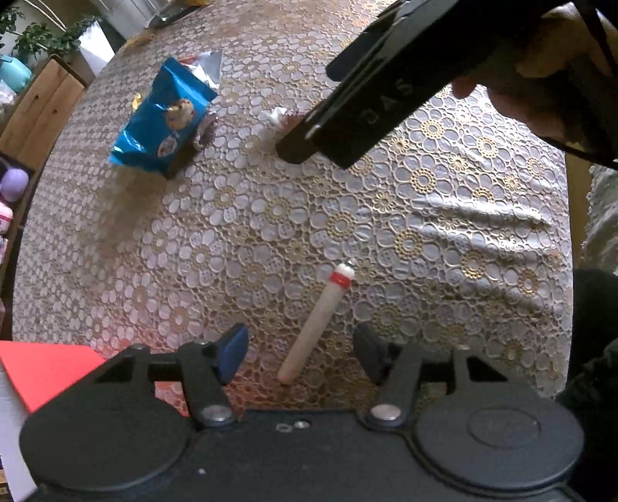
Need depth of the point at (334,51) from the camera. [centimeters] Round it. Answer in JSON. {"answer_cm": 23}
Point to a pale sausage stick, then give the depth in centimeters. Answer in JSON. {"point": [314, 326], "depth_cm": 17}
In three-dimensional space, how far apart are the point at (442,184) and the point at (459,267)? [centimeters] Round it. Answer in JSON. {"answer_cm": 6}
